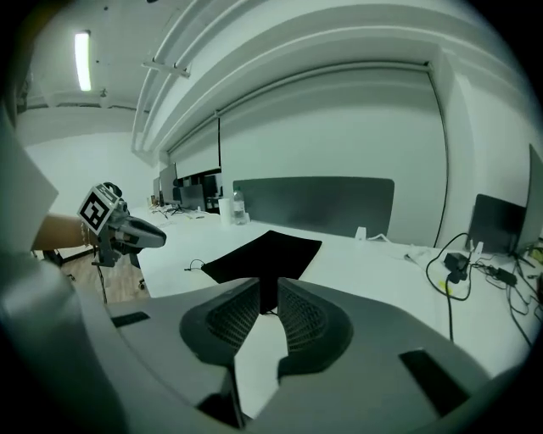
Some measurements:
What is the distance between the point at (310,193) and the bag at (265,253), measured point to point?
Answer:
31.1 centimeters
Depth to the bag at (265,253), please.
Answer:
40.7 centimeters
Under 10 centimeters from the camera, the point at (321,272)? True or false?
Answer:
False
How far is the point at (321,272) away from the point at (232,161)?
Answer:
113.2 centimeters
camera to the point at (160,153) distance pls
Answer:
186.3 centimeters
